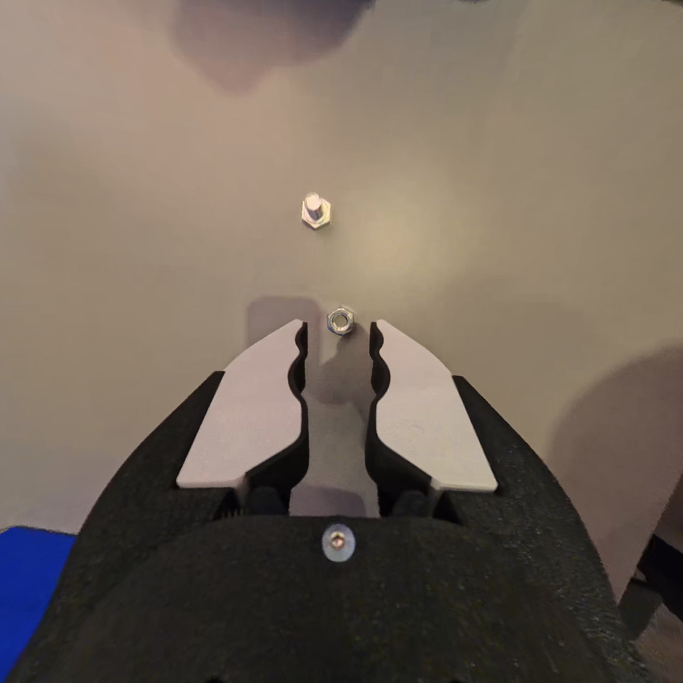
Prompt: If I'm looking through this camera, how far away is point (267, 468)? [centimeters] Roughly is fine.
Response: 7 centimeters

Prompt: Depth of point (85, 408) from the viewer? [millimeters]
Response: 203 millimeters

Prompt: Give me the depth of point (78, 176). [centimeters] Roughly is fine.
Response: 17 centimeters

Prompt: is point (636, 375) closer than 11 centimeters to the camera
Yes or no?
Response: no

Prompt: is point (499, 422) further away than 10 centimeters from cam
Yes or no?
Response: no

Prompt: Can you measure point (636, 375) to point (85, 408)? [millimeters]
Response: 386 millimeters

